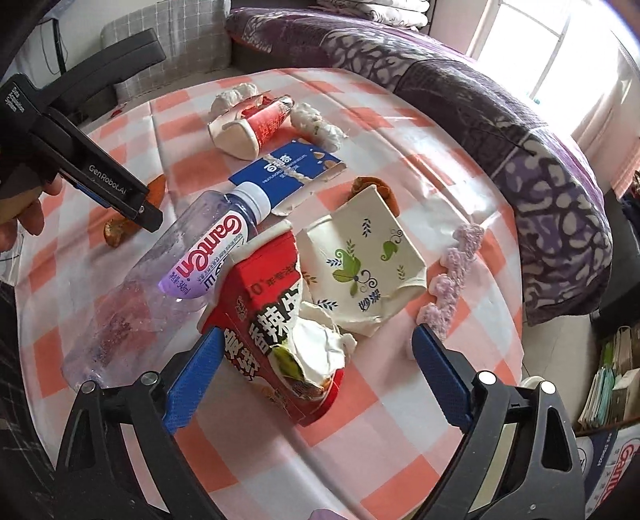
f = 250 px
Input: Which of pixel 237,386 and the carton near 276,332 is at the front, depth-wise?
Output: The carton near 276,332
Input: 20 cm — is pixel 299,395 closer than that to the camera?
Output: Yes
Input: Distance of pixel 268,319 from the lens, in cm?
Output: 10.6 cm
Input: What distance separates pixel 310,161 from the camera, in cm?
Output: 21.3 cm
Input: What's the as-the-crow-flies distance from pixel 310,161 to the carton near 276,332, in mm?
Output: 164 mm
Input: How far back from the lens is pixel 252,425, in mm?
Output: 123 mm
